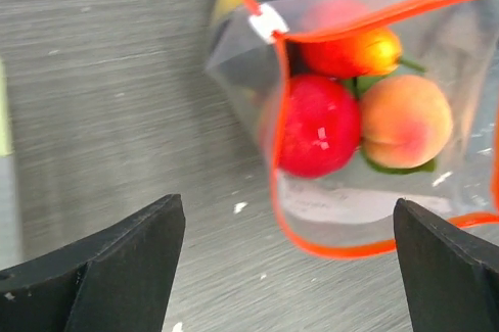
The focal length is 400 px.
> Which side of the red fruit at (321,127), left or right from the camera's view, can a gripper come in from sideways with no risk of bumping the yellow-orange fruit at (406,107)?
left
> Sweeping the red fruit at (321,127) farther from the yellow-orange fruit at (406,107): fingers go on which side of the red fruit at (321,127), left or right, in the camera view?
right
